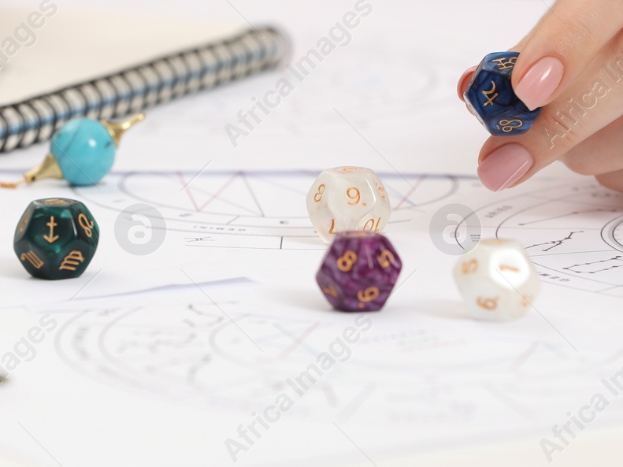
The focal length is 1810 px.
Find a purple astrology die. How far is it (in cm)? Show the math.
Pixel: (358, 272)
Endpoints: (330, 305), (386, 238)
Apparent span = sqrt((386 - 330)^2 + (305 - 238)^2) = 87 px
Real span ≈ 2.0 cm
Depth = focal length * real span / apparent span = 1810 * 2.0 / 87 = 41.6 cm
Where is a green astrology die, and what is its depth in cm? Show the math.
Pixel: (56, 239)
Endpoints: (19, 261), (92, 213)
Apparent span = sqrt((92 - 19)^2 + (261 - 213)^2) = 87 px
Real span ≈ 2.1 cm
Depth = focal length * real span / apparent span = 1810 * 2.1 / 87 = 43.7 cm
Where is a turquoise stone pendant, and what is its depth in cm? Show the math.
Pixel: (82, 150)
Endpoints: (27, 182), (144, 114)
Apparent span = sqrt((144 - 27)^2 + (182 - 114)^2) = 135 px
Real span ≈ 3.8 cm
Depth = focal length * real span / apparent span = 1810 * 3.8 / 135 = 50.9 cm
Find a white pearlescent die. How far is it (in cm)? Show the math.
Pixel: (348, 201)
Endpoints: (308, 205), (390, 198)
Apparent span = sqrt((390 - 308)^2 + (205 - 198)^2) = 82 px
Real span ≈ 2.1 cm
Depth = focal length * real span / apparent span = 1810 * 2.1 / 82 = 46.4 cm
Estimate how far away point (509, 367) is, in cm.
39.0
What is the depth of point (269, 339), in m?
0.403
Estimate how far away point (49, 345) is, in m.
0.401
